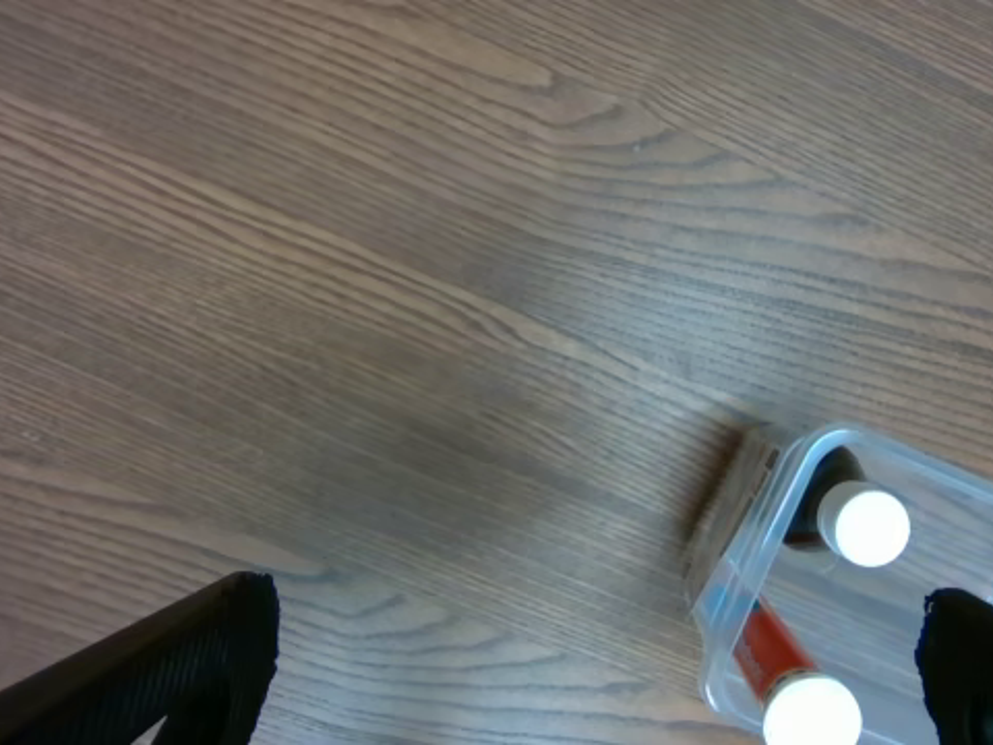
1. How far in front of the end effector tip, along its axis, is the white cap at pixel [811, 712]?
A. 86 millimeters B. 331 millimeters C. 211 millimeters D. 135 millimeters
A
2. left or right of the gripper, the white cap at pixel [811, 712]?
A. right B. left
A
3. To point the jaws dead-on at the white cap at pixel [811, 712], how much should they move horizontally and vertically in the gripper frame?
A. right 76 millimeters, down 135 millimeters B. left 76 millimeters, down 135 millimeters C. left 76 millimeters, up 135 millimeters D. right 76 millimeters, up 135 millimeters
A
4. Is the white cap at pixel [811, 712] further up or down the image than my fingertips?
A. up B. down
B
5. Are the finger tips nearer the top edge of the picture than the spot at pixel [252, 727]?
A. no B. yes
B
